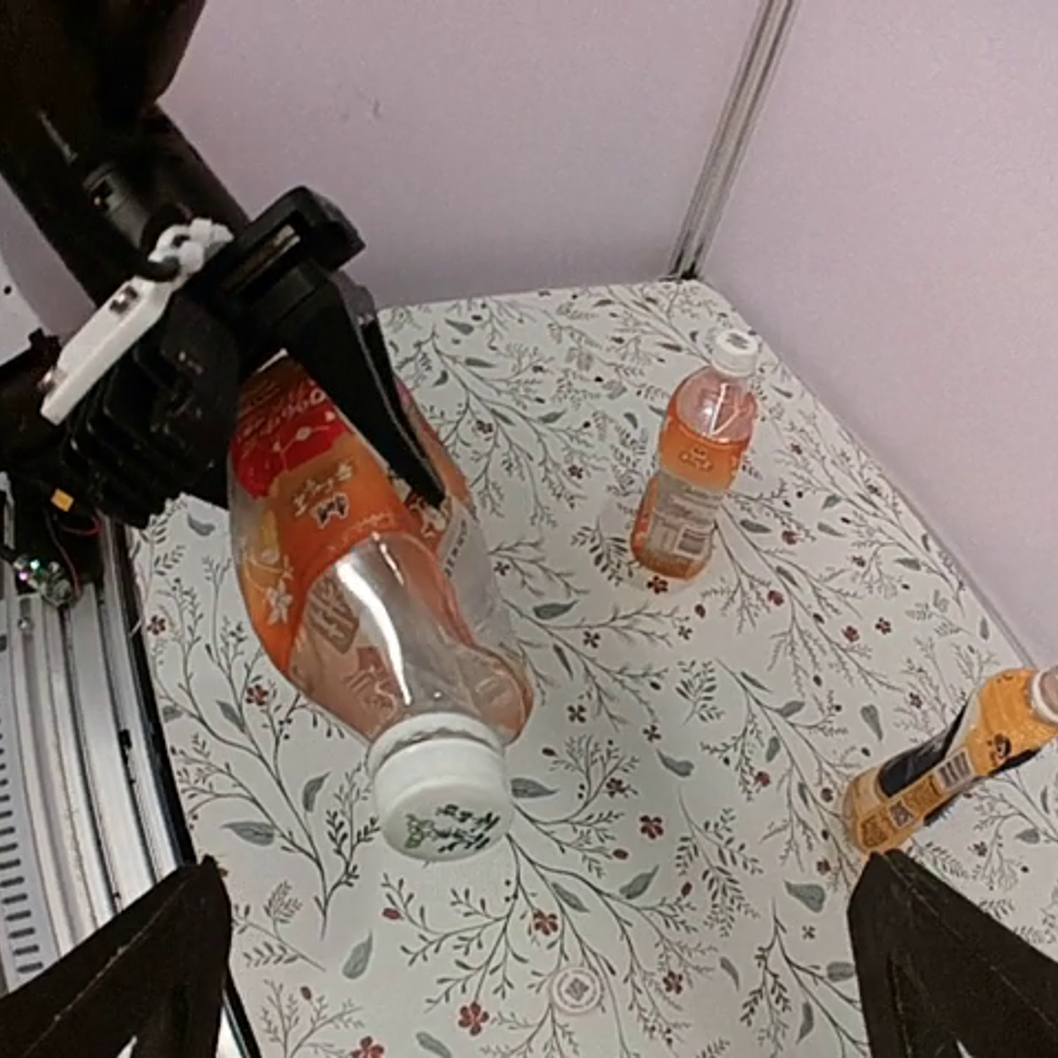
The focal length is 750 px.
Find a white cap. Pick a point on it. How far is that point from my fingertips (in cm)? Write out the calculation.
Where the fingertips would meet: at (540, 909), depth ≈ 9.3 cm
White cap: at (441, 787), depth ≈ 14.2 cm
Ahead = object depth − fingertip depth = 14.2 − 9.3 = 4.9 cm
Right of the fingertips ≈ -1.9 cm
Down from the fingertips ≈ 0.0 cm
Distance = √(ahead² + right² + down²) = √(4.9² + (-1.9)² + 0.0²) = 5.3 cm
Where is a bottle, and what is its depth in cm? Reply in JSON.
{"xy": [1023, 706], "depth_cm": 33.3}
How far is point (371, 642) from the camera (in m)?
0.170
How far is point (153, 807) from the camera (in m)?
0.399
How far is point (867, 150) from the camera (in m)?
0.663
